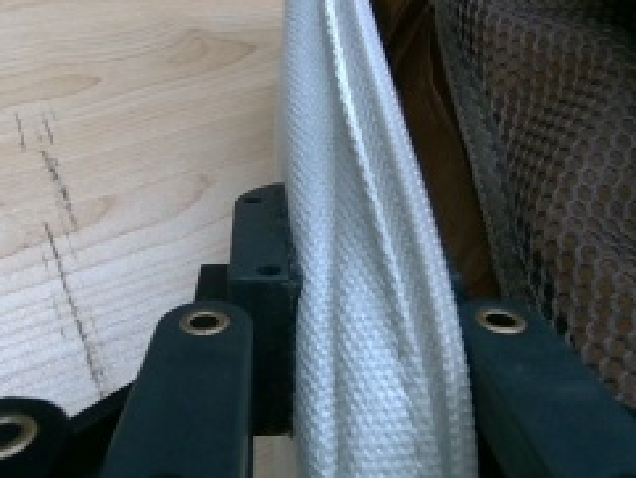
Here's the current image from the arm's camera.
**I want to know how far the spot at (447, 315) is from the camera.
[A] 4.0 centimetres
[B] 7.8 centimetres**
[B] 7.8 centimetres

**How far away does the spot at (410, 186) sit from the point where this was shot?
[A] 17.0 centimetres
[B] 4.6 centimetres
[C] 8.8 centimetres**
[C] 8.8 centimetres

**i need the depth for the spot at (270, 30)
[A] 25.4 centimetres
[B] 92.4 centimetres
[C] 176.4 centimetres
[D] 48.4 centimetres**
[A] 25.4 centimetres

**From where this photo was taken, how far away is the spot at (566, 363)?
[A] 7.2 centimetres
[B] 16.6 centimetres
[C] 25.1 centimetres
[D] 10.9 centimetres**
[A] 7.2 centimetres

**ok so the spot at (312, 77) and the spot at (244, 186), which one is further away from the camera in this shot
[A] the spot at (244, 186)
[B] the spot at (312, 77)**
[A] the spot at (244, 186)

